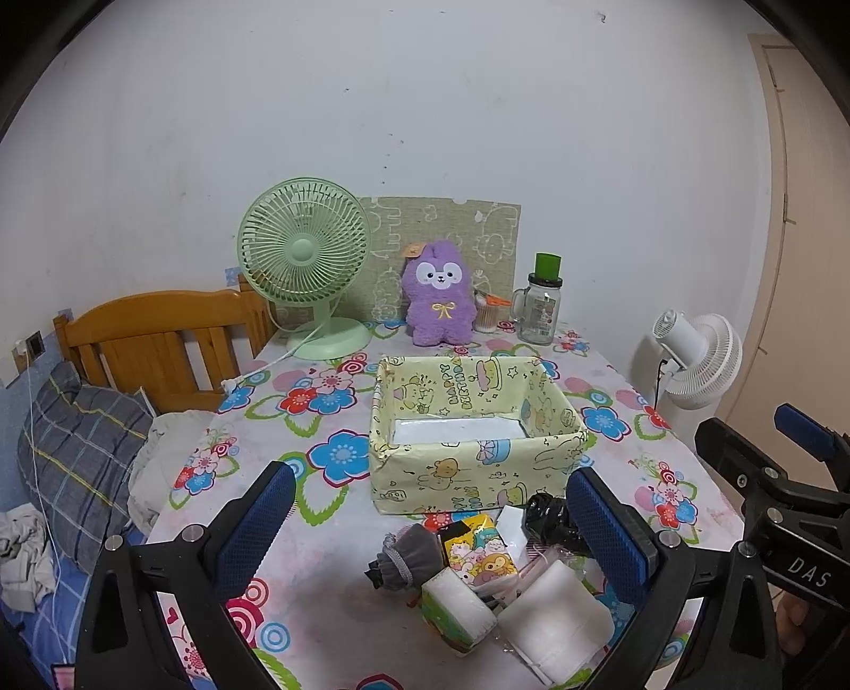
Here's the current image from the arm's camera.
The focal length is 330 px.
The sponge located at [460, 605] is the target; the vertical direction the purple plush located at [439, 300] needs to travel in the image is down.
the depth move for the grey pouch located at [401, 558] to reach the purple plush located at [439, 300], relative to the camera, is farther
toward the box located at [478, 425], the camera-relative depth direction for the purple plush located at [439, 300]: closer
